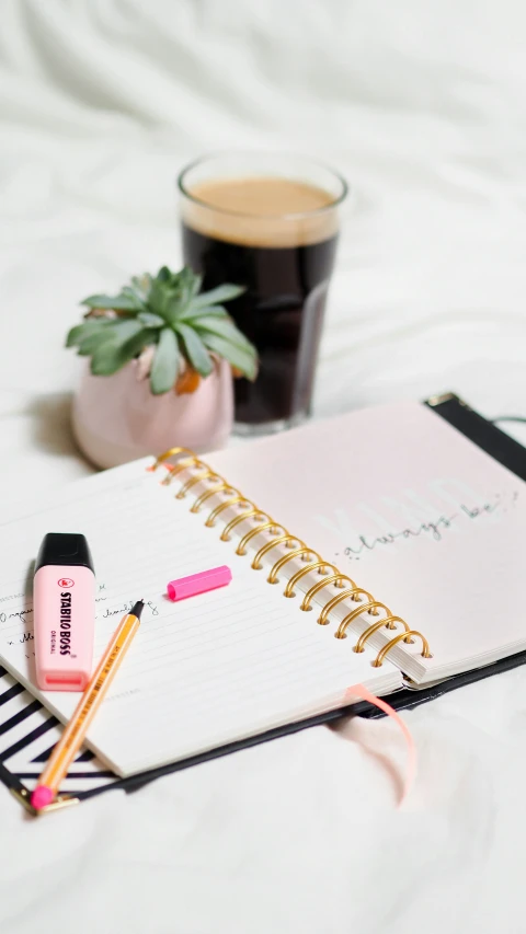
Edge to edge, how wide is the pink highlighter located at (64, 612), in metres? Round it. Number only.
0.03
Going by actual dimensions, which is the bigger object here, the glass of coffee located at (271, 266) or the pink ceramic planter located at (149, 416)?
glass of coffee
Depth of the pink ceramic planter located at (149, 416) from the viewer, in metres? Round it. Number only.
0.90
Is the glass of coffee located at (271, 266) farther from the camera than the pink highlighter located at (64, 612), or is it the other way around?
glass of coffee
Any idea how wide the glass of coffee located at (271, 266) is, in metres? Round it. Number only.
0.09
